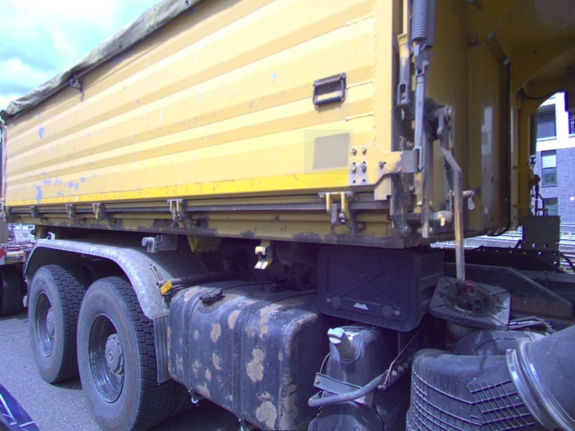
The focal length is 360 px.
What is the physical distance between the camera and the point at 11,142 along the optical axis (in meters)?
3.78

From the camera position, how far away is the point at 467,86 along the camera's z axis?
126 cm

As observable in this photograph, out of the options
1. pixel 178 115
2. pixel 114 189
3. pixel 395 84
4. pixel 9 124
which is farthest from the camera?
pixel 9 124

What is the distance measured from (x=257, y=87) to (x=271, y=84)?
62mm

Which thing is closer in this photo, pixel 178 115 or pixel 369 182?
pixel 369 182

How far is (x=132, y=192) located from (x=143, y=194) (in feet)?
1.32

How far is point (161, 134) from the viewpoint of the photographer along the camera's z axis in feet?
5.24

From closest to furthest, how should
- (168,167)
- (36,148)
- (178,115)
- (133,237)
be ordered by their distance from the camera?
(178,115)
(168,167)
(133,237)
(36,148)

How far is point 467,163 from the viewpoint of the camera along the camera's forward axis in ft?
4.09

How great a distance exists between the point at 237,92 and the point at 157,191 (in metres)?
0.83

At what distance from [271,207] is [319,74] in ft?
1.74

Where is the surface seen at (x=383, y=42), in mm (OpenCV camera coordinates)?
(294, -520, 1112)

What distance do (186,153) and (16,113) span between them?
3.06 m

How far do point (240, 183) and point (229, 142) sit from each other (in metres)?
0.22

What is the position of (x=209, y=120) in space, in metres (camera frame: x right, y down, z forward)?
(-0.42, -0.50, 1.93)

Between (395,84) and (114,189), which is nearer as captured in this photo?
(395,84)

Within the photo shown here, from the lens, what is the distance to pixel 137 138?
1752mm

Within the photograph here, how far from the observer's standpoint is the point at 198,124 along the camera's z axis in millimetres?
1924

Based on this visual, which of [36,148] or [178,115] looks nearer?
[178,115]

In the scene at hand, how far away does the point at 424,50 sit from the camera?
1.05 metres

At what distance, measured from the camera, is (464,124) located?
1160 millimetres

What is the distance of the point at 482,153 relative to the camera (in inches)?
46.2

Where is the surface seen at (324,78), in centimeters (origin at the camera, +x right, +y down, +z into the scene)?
(12, -44, 119)
